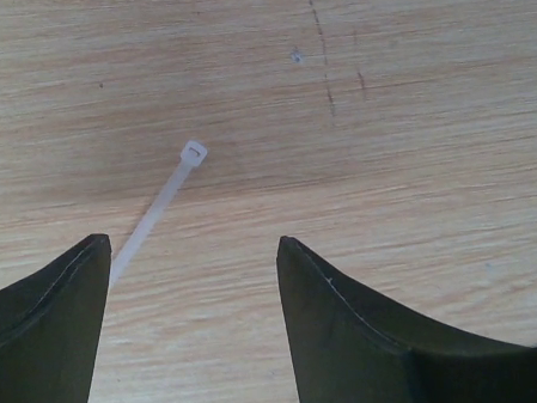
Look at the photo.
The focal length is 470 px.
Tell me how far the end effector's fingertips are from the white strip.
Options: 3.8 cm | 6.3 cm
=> 3.8 cm
